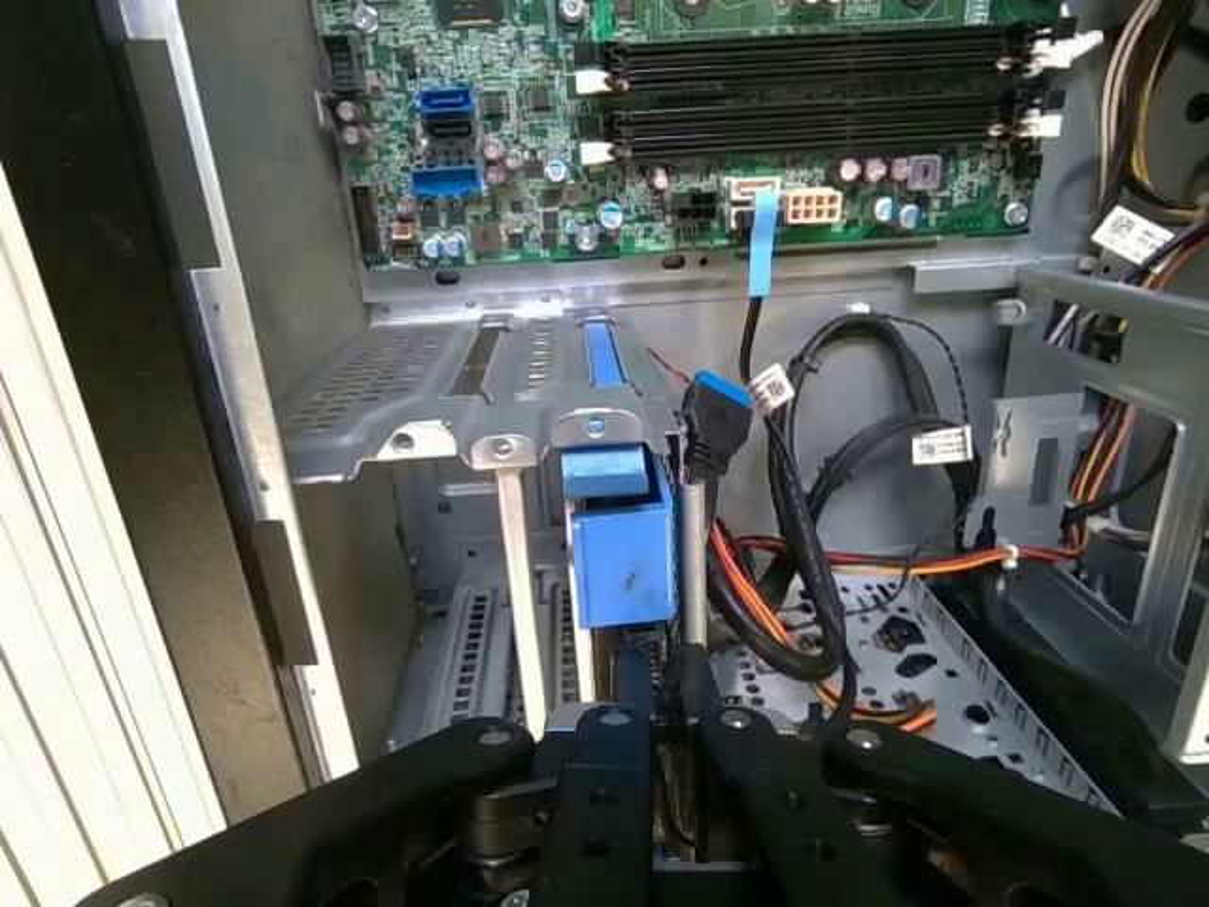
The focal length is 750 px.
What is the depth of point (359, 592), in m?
0.240
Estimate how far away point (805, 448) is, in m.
0.320
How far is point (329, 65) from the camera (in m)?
0.241
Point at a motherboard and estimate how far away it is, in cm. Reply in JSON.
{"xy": [510, 131], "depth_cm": 25.6}
